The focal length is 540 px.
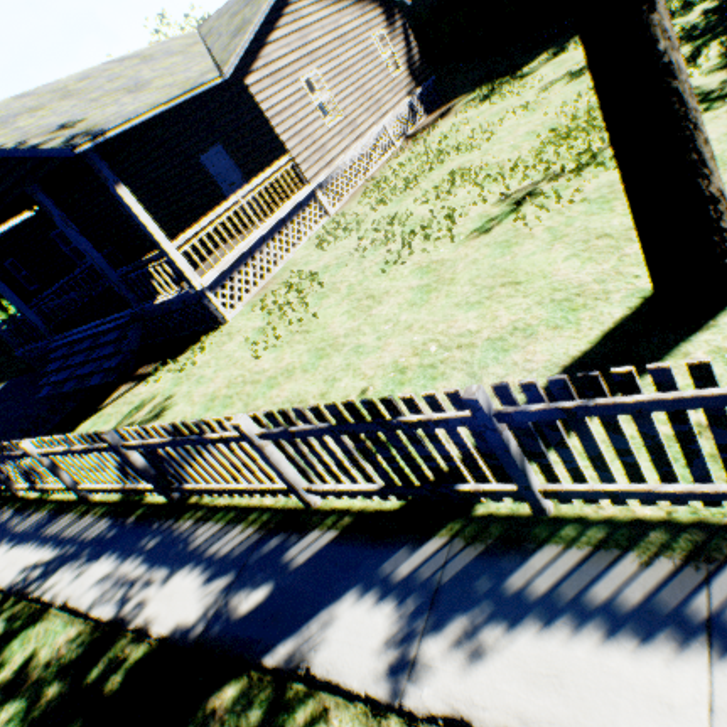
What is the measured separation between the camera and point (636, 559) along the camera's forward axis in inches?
133

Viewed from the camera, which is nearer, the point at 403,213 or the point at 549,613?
the point at 549,613

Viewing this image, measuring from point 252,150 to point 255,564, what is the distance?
12.7m

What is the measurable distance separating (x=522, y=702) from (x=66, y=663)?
4.76 m

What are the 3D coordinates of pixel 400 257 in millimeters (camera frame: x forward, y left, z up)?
(9923, -734, 2031)

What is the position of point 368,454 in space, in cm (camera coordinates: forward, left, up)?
(471, -7, -74)

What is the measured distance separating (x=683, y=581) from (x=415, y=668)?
1.78 meters

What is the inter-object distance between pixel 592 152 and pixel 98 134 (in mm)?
9006

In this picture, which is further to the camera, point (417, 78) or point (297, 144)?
point (417, 78)

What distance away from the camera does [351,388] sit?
23.6ft

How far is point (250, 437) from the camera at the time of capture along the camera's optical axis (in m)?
5.22

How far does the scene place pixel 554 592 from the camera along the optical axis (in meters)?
3.55

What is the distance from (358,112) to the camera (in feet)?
56.1

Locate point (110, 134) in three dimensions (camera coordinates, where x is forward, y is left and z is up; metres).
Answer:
(10.41, 4.78, 4.44)

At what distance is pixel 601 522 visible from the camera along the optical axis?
372 cm

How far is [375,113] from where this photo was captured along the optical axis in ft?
58.3

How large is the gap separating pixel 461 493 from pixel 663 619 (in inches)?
66.3

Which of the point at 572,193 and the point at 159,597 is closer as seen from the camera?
the point at 159,597

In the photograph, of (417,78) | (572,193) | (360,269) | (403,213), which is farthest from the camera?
(417,78)

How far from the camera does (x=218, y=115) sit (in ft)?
48.5

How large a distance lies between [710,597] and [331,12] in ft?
62.2

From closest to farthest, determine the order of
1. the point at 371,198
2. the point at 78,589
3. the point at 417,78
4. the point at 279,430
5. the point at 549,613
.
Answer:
the point at 549,613 → the point at 279,430 → the point at 78,589 → the point at 371,198 → the point at 417,78

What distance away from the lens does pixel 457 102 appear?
1960cm
